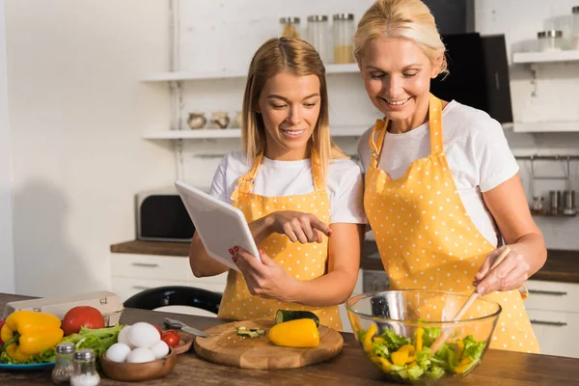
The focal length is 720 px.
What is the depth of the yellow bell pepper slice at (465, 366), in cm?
127.2
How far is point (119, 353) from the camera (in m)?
1.381
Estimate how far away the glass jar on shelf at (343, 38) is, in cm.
365.0
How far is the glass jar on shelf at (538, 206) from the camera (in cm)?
349.4
